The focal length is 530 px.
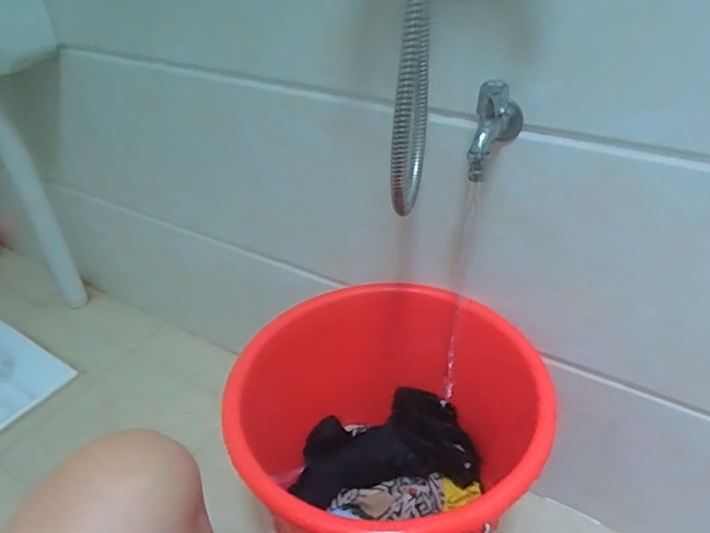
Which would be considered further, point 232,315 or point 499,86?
point 232,315

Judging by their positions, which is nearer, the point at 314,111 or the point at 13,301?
the point at 314,111

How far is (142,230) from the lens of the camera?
4.107 ft

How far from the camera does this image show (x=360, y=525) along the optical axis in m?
0.467

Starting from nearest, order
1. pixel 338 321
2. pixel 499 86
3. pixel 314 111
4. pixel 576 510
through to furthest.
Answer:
pixel 499 86 → pixel 338 321 → pixel 576 510 → pixel 314 111

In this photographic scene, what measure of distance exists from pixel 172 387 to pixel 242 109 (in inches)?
21.85

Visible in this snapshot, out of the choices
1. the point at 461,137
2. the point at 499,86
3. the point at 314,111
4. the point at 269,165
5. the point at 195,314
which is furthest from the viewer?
the point at 195,314

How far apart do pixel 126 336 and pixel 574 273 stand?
994mm

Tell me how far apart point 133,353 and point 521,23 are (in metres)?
0.983

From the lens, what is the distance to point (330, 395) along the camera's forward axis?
0.771 m

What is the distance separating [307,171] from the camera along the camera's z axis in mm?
1218

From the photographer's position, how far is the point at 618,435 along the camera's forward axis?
72.0 cm

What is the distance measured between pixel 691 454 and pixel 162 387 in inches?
35.35

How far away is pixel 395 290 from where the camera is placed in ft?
2.366

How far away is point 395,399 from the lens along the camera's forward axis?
78.1cm

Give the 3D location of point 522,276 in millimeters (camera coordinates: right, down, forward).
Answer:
(209, 13, 658)

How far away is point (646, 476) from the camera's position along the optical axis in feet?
2.404

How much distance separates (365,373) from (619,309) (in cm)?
35.3

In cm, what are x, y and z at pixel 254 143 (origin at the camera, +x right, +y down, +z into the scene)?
(-19.9, -24.4, 104.6)

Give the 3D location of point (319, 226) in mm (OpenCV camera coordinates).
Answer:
(-95, -105, 1404)

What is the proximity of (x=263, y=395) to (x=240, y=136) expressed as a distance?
20.93 inches

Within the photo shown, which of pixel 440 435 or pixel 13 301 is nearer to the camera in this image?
pixel 440 435

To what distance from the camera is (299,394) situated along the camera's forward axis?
0.739 meters
